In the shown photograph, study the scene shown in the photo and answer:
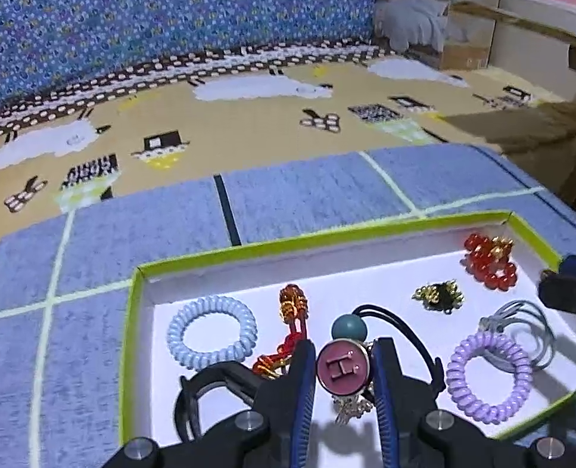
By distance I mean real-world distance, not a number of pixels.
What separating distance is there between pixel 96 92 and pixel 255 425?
115.3 cm

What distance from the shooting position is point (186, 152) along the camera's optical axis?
581 millimetres

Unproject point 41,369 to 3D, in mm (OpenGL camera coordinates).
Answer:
(-165, -83, -189)

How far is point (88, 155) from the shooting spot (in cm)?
60.2

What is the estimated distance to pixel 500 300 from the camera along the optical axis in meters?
0.22

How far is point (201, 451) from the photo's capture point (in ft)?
0.22

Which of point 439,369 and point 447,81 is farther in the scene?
point 447,81

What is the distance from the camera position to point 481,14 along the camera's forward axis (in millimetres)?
444

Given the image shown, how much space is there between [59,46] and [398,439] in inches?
54.03

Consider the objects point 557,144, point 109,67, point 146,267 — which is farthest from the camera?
point 109,67

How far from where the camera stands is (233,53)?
1.18 meters

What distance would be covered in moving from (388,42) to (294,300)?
1.38 m

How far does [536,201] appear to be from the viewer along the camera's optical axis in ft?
1.05

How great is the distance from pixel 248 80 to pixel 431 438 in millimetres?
1004

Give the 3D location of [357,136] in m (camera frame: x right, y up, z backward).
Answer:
(0.115, 0.167, -0.606)

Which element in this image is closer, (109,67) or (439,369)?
(439,369)

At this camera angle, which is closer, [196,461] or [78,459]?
[196,461]

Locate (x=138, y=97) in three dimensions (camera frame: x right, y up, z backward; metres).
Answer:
(-0.406, 0.361, -0.872)

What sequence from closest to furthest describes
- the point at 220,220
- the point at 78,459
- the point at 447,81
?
the point at 78,459, the point at 220,220, the point at 447,81

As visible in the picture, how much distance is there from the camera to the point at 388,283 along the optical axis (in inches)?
9.40

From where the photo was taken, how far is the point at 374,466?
143 millimetres

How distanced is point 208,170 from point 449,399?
0.45 meters

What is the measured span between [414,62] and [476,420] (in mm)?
1265
